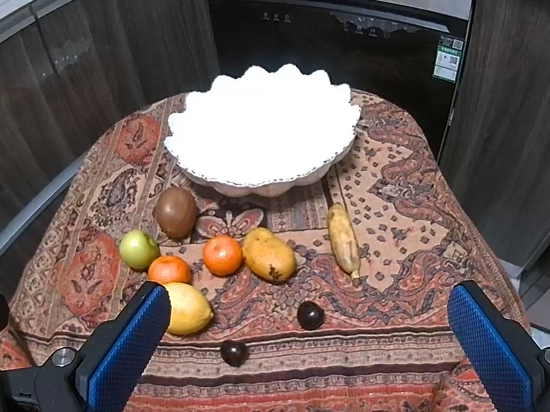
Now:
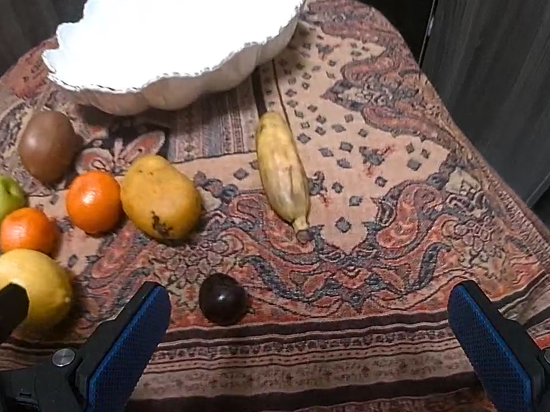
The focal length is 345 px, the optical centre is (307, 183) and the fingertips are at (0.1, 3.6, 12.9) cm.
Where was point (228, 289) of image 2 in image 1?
[315, 310]
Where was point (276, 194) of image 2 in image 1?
[342, 257]
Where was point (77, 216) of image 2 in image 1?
[214, 264]
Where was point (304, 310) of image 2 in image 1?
[356, 322]
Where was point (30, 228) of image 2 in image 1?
[179, 270]
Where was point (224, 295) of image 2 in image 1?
[313, 312]
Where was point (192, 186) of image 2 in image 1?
[290, 250]
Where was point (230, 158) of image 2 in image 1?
[310, 231]
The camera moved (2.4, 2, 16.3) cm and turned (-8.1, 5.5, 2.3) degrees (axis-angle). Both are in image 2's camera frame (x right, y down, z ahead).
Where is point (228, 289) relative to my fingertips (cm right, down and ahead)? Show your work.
Same point in image 1: (315, 310)
Lens distortion: too large to triangulate
Estimated depth: about 18.1 cm
Right of the camera: about -4.4 cm
Down from the camera: about 5.9 cm
From the fingertips = (right, down, depth) - fingertips = (-4.4, 5.9, 18.1) - (0.1, 3.6, 12.9) = (-4.5, 2.3, 5.2) cm
Between the fingers? no
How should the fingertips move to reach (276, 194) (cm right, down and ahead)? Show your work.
Same point in image 1: (342, 257)
Lens distortion: small
Without the rotation = (342, 257) rotated by (8.1, -5.5, -2.3) degrees = (310, 206)
Parallax in x = 310 - 276 = 34 px
Pixels from centre = 310 - 307 = 3 px
Depth = (focal length * move right - pixels from centre * move ahead) / parallax = (345 * 2.4 - 3 * 16.3) / 34 = (828 - 48.9) / 34 = 779.1 / 34 = 22.9 cm
Right of the camera = (x - centre x) * depth / focal length = (276 - 307) * 22.9 / 345 = -2.1 cm
Down from the camera = (y - centre y) * depth / focal length = (194 - 183) * 22.9 / 345 = 0.7 cm
From the fingertips = (right, down, depth) - fingertips = (-2.1, 0.7, 22.9) - (0.1, 3.6, 12.9) = (-2.2, -2.9, 10.0) cm
Between the fingers? no
